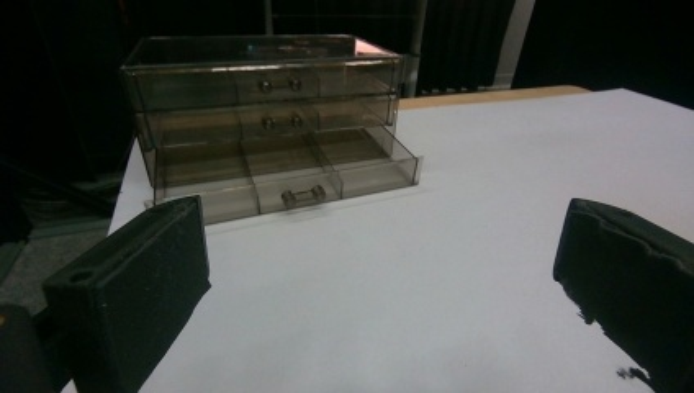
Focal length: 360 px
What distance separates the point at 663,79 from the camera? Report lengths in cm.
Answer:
96.7 cm
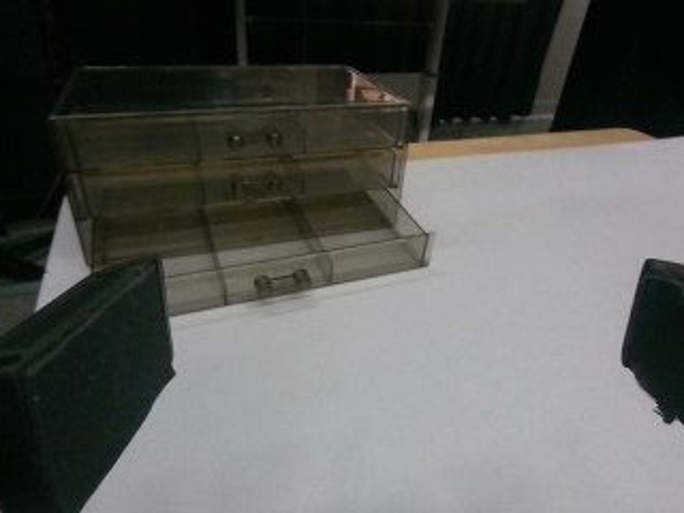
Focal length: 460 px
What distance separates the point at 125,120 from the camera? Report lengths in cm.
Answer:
28.0 cm
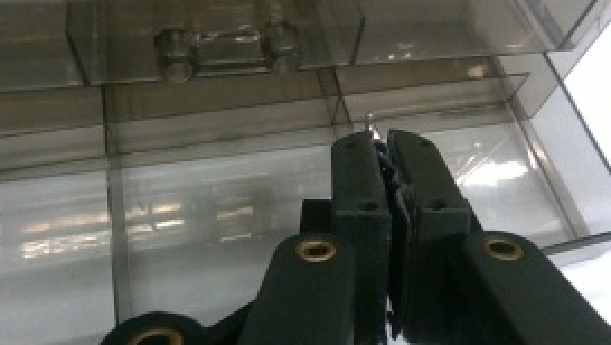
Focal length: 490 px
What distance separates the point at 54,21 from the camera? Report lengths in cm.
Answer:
10.8 cm
